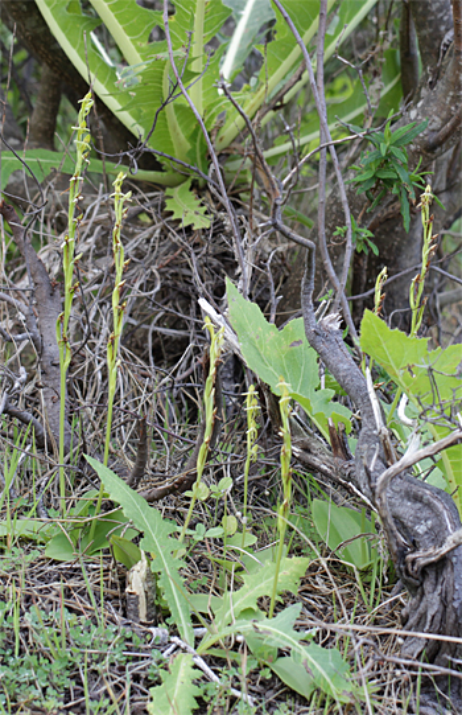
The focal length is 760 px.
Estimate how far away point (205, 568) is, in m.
0.754
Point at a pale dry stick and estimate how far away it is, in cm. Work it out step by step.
Location: (210, 672)
Edge pixels: (170, 637), (254, 706)
Span in the image = sqrt((254 - 170)**2 + (706 - 637)**2) = 109 px
True span ~ 8.6 cm
Distance = focal length * true span / span in the image = 760 * 8.6 / 109 = 60.0 cm
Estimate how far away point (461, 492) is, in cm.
69.7
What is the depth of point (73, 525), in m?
0.748
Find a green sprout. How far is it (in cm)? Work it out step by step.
Location: (69, 274)
Edge pixels: (61, 508), (89, 91)
Span in the image = sqrt((89 - 61)**2 + (508 - 91)**2) = 418 px
True span ~ 39.3 cm
Distance = focal length * true span / span in the image = 760 * 39.3 / 418 = 71.5 cm
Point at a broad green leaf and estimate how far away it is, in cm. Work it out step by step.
Location: (152, 543)
Edge pixels: (87, 456), (193, 641)
Span in the image = sqrt((193 - 87)**2 + (641 - 456)**2) = 213 px
True span ~ 18.8 cm
Distance = focal length * true span / span in the image = 760 * 18.8 / 213 = 67.1 cm
